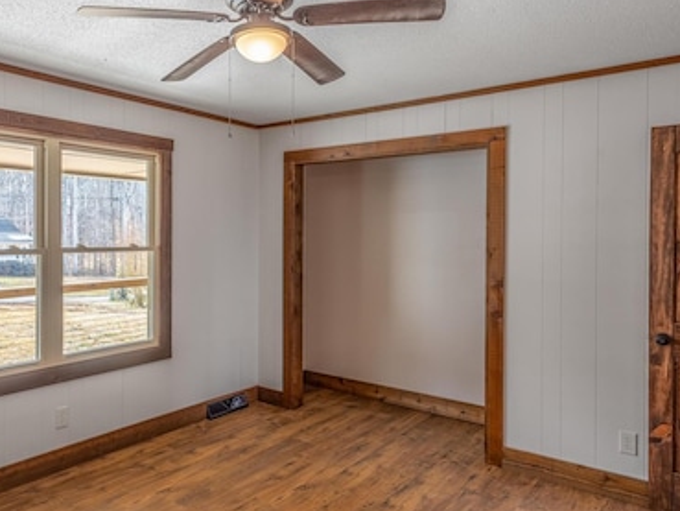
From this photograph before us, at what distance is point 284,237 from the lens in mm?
4961

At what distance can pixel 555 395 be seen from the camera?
3.83 m

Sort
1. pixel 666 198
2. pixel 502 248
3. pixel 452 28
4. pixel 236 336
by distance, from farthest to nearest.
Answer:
pixel 236 336, pixel 502 248, pixel 666 198, pixel 452 28

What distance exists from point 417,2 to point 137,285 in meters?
3.11

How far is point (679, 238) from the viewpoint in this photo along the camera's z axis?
334cm

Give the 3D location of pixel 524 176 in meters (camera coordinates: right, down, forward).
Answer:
(1.19, -0.53, 3.90)

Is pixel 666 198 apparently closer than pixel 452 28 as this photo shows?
No

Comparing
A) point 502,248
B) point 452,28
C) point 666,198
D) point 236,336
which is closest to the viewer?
point 452,28

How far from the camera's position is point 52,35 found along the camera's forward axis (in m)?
2.63

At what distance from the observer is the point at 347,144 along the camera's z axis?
4.60 m

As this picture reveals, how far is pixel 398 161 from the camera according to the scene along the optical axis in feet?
17.2

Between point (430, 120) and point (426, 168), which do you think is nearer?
point (430, 120)

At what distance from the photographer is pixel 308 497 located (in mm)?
3316

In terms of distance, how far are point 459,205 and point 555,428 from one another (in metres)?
1.95

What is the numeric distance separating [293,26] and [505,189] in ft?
6.56

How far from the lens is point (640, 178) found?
139 inches

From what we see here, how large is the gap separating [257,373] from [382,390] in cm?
120

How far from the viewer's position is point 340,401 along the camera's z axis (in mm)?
5334

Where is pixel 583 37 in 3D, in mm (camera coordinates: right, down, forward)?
(1222, -1125, 3039)

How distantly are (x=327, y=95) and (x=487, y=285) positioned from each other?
175 cm

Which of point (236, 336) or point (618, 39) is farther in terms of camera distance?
point (236, 336)

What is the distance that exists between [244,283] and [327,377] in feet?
4.68

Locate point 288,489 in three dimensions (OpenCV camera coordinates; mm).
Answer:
(-335, 1423, 3389)
